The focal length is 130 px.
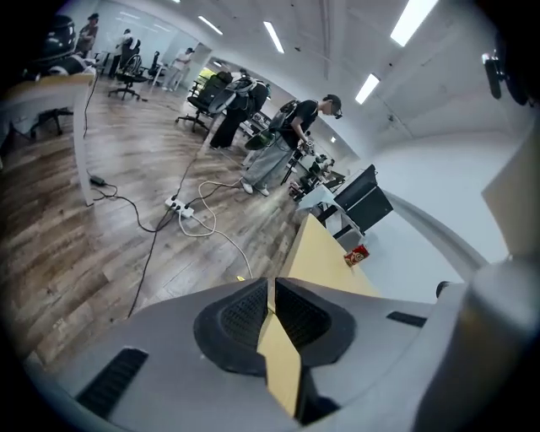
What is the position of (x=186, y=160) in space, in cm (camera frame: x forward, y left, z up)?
(127.7, 98.1, 63.6)

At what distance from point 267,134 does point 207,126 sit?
1.812 m

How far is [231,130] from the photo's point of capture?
1752 millimetres

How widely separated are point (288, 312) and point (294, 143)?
1621 millimetres

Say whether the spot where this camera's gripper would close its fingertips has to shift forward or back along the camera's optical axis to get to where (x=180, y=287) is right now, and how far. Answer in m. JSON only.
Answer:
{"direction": "forward", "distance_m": 0.475}

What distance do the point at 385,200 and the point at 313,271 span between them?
1500 millimetres

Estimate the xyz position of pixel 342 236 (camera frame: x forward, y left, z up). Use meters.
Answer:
(2.093, -1.279, -0.392)

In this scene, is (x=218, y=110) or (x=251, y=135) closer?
(x=218, y=110)

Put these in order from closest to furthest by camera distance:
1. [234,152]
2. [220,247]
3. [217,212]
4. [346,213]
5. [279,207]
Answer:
[220,247] → [217,212] → [346,213] → [279,207] → [234,152]

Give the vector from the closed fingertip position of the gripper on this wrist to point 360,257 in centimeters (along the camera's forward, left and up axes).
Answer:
(26.9, -30.6, -9.7)

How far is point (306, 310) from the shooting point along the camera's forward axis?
6.9 centimetres

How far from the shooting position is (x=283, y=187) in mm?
2847

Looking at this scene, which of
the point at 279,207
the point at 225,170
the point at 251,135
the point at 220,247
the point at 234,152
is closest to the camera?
the point at 220,247

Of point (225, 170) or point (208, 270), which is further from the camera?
point (225, 170)

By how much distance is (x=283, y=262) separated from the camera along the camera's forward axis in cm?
126.8

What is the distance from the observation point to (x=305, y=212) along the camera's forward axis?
107.67 inches

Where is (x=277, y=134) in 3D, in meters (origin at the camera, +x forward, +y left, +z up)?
(1.310, -0.075, 0.913)

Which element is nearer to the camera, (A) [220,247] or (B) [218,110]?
(A) [220,247]

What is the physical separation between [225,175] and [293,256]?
163.8 cm

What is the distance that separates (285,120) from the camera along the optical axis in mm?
1204

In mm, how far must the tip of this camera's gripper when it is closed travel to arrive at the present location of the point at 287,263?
141

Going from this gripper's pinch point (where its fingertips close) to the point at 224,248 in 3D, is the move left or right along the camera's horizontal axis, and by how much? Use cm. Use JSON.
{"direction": "left", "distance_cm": 36.5}

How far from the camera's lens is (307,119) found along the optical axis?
115.4 cm

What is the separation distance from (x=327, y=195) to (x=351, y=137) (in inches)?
136.59

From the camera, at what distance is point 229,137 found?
1901 millimetres

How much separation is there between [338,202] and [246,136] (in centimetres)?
418.2

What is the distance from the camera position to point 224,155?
1964 mm
